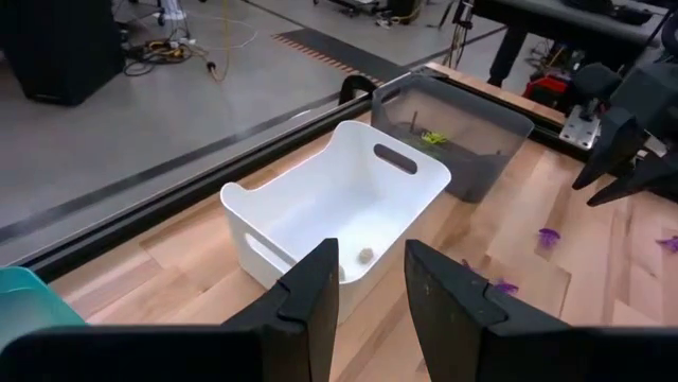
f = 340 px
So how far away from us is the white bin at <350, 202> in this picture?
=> 40.4 cm
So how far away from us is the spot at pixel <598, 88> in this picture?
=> 33.3 cm
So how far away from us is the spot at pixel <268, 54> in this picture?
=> 285.9 cm
